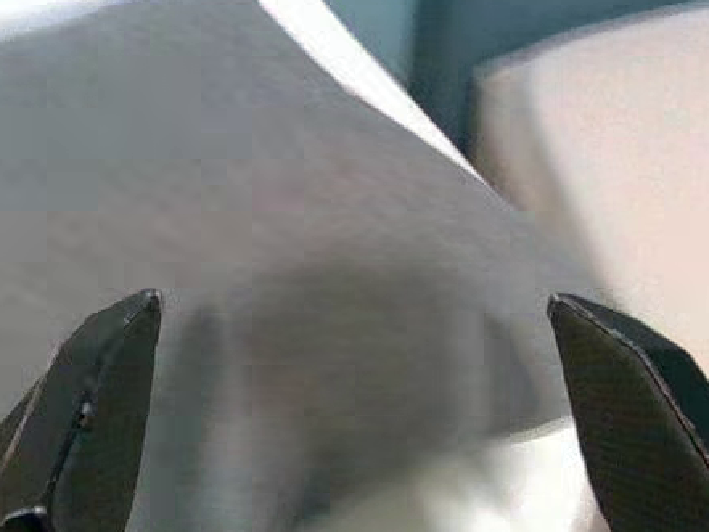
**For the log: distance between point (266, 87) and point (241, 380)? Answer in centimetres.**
It's about 13.6 centimetres.

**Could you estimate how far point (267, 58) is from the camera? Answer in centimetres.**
Maybe 27.0 centimetres.

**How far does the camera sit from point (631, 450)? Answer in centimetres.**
Approximately 9.0 centimetres.

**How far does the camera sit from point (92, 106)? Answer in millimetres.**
That's 246 millimetres.

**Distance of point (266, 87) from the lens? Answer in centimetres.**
About 25.0 centimetres from the camera.

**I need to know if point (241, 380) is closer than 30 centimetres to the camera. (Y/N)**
Y

